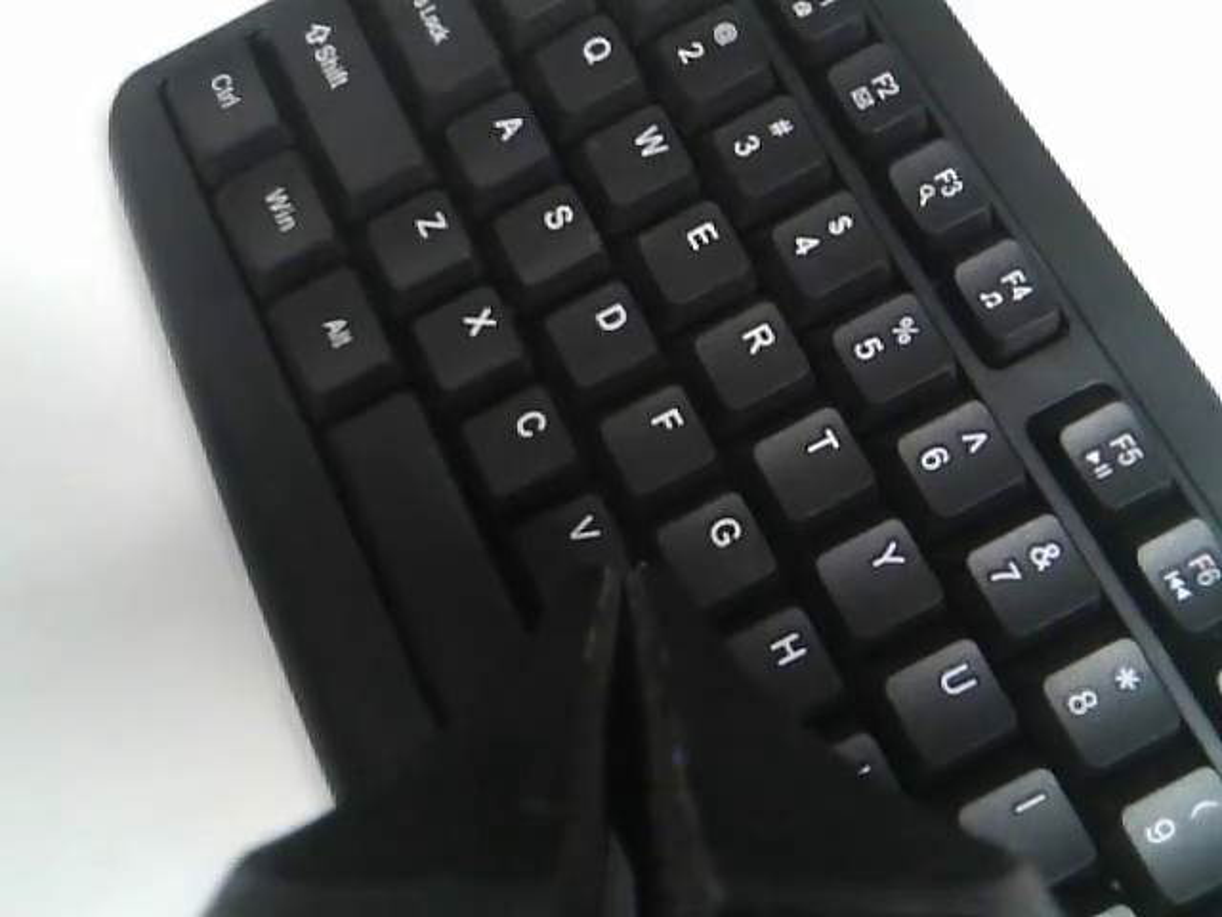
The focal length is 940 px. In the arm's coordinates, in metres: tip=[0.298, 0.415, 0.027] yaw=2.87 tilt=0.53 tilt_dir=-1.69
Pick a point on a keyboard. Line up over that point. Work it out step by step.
Keyboard: pixel (732, 295)
Where the gripper would land: (628, 671)
Error right in the image ≈ 0.015 m
Error up in the image ≈ 0.057 m
Image right, in the arm's axes = (cos(yaw), sin(yaw)) = (cos(2.87), sin(2.87)) = (-0.963, 0.268)
Image up, in the arm's axes = (-sin(yaw), cos(yaw)) = (-0.268, -0.963)
Move = error right * image right + error up * image up = 0.015 * (-0.963, 0.268) + 0.057 * (-0.268, -0.963) = (-0.030, -0.051) m
Goal = tip + move = (0.298, 0.415) + (-0.030, -0.051) = (0.268, 0.364) m
Distance to move = sqrt((-0.030)^2 + (-0.051)^2) = 0.059 m
Lined up before the move (within 0.02 m)? 0.059 >= 0.02, so no
